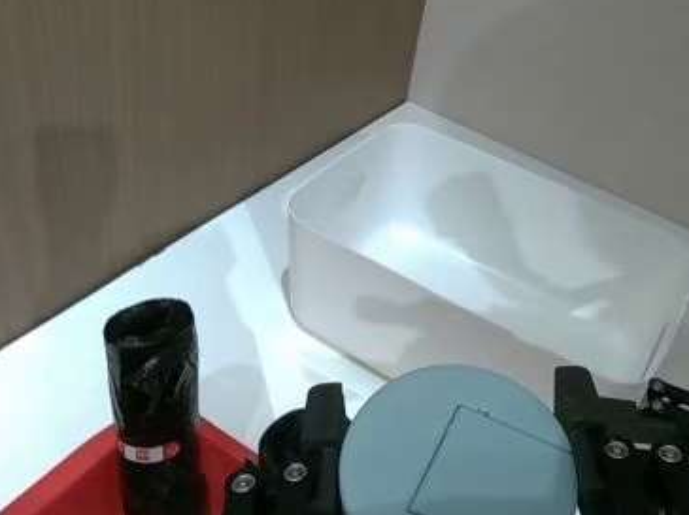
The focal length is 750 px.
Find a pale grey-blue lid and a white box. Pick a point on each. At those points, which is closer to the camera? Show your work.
Pale grey-blue lid: pixel (455, 476), depth ≈ 15.8 cm
White box: pixel (382, 214), depth ≈ 72.9 cm
Compare the depths: 15.8 < 72.9
Closer: pale grey-blue lid
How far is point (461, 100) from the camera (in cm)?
94.1
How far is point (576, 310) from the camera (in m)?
0.69
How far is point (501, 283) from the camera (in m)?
0.71
